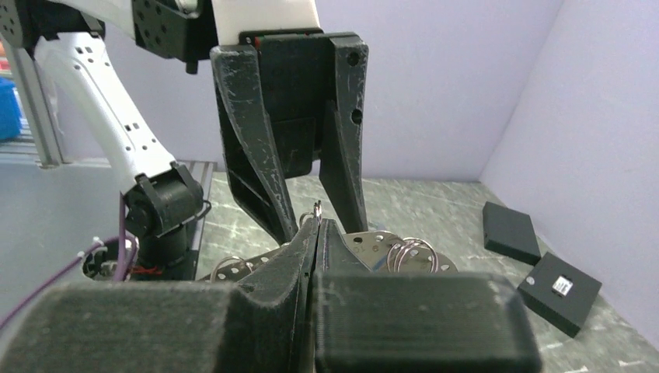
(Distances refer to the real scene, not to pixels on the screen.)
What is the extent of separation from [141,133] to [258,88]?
0.320 metres

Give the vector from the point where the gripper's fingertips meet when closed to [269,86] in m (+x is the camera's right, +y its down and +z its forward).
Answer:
(-0.032, -0.074, 0.041)

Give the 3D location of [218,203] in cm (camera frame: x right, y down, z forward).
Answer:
(-22.5, 3.7, 64.8)

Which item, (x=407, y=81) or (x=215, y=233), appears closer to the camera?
(x=215, y=233)

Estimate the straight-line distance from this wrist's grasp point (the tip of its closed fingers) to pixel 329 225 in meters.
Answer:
0.016

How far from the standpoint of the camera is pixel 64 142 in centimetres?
66.2

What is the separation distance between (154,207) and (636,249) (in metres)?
0.755

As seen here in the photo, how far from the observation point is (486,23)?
0.712 meters

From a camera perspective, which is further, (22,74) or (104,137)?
(22,74)

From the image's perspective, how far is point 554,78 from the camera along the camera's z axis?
2.422 feet

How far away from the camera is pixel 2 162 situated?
63.1cm

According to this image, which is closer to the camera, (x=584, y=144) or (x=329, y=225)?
(x=329, y=225)

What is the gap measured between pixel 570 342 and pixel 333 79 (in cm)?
56.9

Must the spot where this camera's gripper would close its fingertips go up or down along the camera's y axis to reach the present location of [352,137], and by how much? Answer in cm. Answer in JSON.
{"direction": "up", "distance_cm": 4.6}

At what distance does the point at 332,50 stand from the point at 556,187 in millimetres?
723

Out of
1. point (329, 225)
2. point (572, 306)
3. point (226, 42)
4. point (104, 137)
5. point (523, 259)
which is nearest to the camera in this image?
point (329, 225)

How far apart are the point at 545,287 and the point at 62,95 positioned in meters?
0.940

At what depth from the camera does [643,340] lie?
0.541 meters

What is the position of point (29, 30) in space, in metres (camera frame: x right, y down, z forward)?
(-0.339, -0.170, 0.370)

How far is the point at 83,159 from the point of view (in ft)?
2.242

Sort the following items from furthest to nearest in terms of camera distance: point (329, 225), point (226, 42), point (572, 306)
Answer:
point (572, 306), point (226, 42), point (329, 225)

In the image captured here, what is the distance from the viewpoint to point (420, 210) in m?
0.755

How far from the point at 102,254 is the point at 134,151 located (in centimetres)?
18.5

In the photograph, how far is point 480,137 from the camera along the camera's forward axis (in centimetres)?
88.2

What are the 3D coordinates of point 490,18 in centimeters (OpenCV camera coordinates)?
(32.8, -35.3, 70.8)

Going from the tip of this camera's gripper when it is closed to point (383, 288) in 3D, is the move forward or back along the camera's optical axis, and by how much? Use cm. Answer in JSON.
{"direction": "back", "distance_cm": 11.6}

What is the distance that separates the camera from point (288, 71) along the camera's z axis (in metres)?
0.190
